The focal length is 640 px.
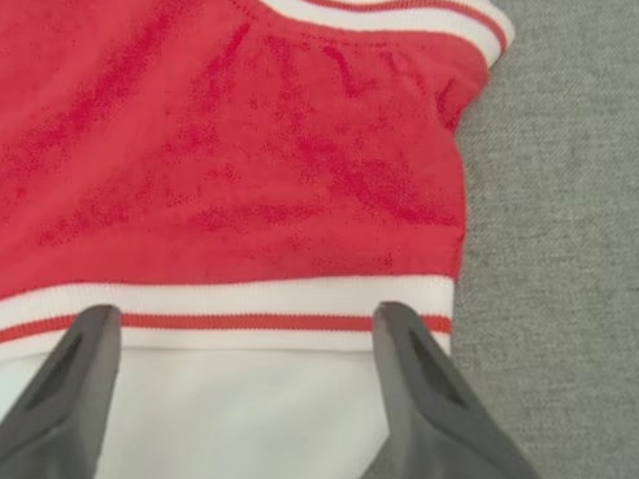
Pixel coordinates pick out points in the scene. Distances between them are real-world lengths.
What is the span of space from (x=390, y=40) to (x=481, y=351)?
7.6 cm

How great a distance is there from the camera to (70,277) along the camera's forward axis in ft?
0.46

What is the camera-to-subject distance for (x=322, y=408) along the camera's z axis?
12.9cm

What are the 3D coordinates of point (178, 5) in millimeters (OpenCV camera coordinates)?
(-38, -64, 172)

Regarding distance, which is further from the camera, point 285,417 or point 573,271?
point 573,271

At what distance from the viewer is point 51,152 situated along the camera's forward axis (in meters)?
0.15

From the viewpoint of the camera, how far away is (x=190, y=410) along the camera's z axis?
0.420 ft

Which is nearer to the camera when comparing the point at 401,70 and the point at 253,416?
the point at 253,416

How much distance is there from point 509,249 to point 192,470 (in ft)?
0.28

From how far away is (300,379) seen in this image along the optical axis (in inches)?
5.20

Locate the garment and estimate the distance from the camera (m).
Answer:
[21,140], 0.155 m

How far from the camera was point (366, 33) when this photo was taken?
16.0 cm

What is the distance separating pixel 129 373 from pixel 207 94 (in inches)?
2.85

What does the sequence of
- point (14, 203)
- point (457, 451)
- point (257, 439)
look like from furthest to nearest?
point (14, 203), point (257, 439), point (457, 451)

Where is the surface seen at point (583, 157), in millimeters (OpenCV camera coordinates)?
(62, -19, 157)

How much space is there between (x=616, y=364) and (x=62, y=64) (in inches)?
5.97

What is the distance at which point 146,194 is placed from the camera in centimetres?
14.9

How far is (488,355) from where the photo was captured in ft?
0.47
